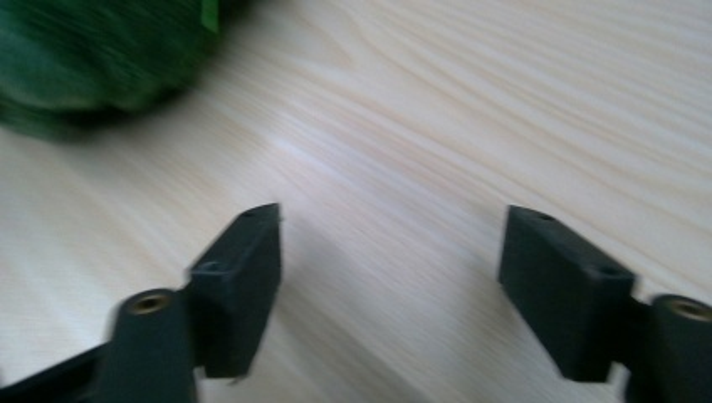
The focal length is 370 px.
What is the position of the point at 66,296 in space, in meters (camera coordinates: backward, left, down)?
(-0.106, 0.085, 0.028)

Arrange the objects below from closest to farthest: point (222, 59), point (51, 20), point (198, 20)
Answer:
point (51, 20) → point (198, 20) → point (222, 59)

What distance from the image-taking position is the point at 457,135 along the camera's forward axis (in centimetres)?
13.6

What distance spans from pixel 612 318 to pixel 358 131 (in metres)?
0.10

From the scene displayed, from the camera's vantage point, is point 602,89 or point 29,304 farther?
point 602,89

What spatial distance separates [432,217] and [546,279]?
0.166 ft

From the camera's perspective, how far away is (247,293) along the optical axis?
0.07 metres

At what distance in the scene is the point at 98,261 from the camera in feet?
0.37

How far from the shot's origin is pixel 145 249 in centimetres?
11.4

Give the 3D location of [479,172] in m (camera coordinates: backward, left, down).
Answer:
(-0.128, -0.044, -0.010)

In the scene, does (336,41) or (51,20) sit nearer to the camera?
(51,20)

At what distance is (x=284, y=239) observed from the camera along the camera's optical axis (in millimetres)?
116

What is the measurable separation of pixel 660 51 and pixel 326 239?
0.17 metres

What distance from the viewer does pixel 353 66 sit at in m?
0.15

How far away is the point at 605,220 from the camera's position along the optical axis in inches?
4.70

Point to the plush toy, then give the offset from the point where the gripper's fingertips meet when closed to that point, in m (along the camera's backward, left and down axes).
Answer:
(91, 57), offset (0.000, 0.091, -0.051)

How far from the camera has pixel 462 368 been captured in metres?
0.10

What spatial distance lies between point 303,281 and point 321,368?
0.03 m
